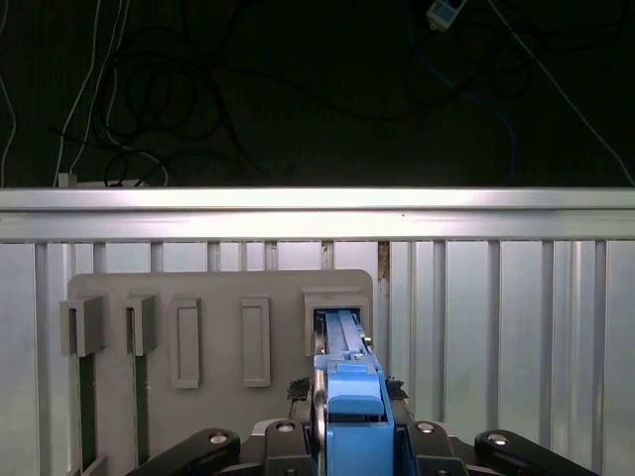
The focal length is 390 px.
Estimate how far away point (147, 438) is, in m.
0.27
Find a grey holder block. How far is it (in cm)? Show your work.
Location: (80, 314)
Edges: (80, 299), (82, 356)
Span in pixels = √((82 - 80)² + (356 - 299)²) = 57 px
Actual span ≈ 3.6 cm
Distance = focal length · actual span / span in pixels = 390 · 3.6 / 57 = 24.6 cm
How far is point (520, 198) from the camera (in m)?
0.28
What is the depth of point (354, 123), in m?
1.10
